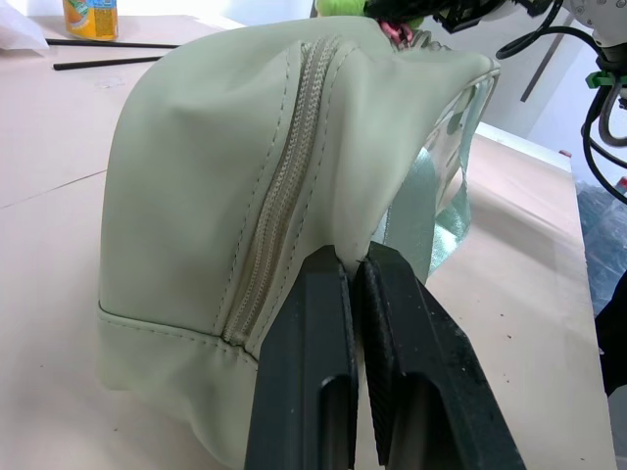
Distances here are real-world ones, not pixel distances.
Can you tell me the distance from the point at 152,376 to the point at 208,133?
0.08 meters

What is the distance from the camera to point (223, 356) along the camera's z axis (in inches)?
4.60

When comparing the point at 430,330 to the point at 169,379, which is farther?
the point at 169,379

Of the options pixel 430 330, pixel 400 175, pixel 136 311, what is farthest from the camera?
pixel 136 311

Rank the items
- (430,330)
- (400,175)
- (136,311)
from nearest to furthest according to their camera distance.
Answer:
(430,330), (400,175), (136,311)

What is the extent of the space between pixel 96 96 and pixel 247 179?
1.201 feet

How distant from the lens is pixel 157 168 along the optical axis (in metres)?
0.10

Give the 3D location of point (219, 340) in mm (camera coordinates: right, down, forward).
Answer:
(-29, 32, 116)

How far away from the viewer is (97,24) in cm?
48.3

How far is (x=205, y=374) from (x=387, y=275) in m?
0.08

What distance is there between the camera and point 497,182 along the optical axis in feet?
1.59

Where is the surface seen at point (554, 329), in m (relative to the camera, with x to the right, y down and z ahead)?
(0.174, 0.070, 0.281)

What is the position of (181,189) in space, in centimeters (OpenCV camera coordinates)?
(-3.6, -1.2, 10.2)

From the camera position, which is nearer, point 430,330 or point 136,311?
point 430,330

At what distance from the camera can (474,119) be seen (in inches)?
6.98

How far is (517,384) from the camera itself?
23.0 centimetres

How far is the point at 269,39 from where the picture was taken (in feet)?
0.36

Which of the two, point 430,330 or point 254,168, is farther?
point 254,168

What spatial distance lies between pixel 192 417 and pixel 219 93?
0.10m

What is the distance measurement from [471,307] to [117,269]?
0.781ft

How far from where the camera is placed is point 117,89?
1.328ft

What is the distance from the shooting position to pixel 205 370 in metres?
0.12

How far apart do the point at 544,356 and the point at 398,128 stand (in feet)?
0.77
